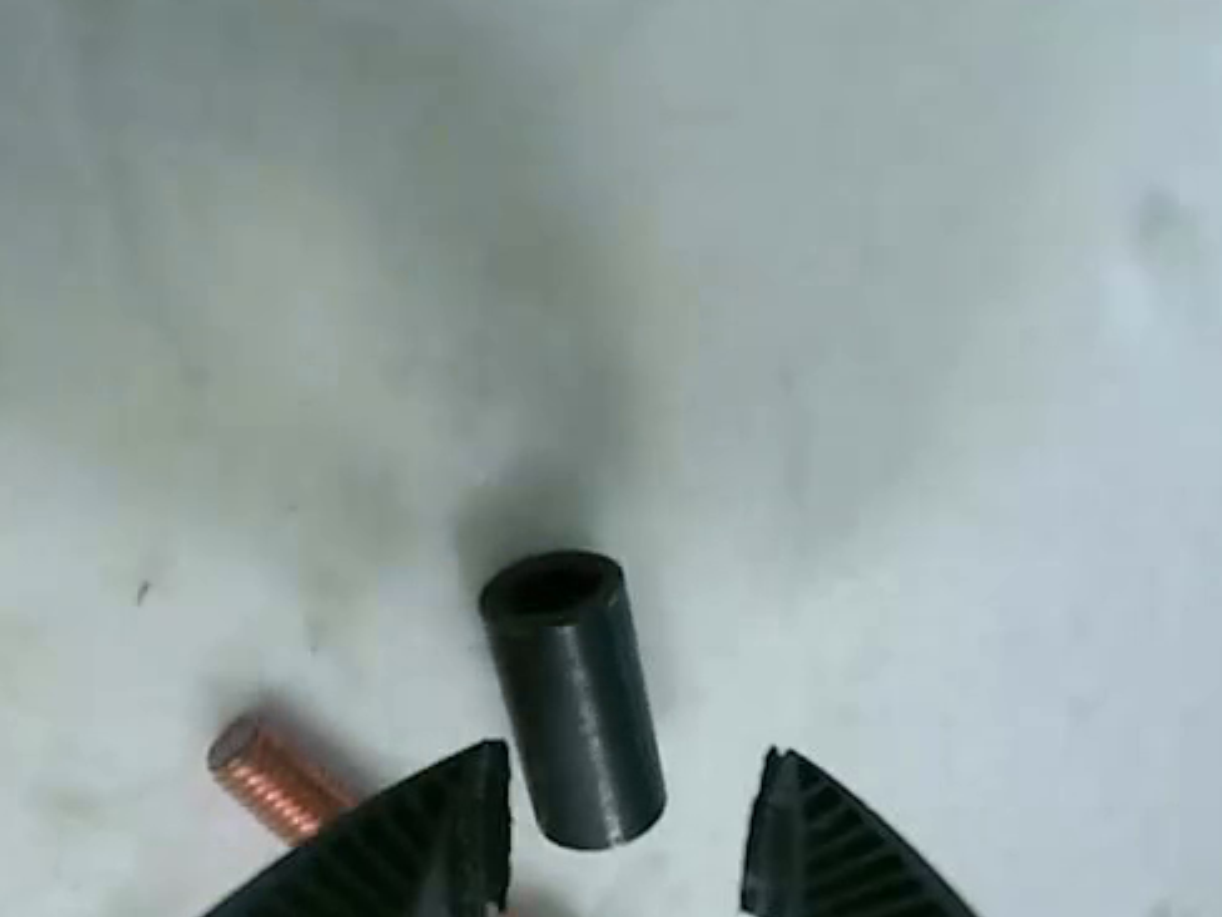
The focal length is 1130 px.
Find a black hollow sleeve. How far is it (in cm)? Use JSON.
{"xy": [557, 617], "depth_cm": 15.9}
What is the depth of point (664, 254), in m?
0.155
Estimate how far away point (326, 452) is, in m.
0.148
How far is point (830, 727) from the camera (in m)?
0.218
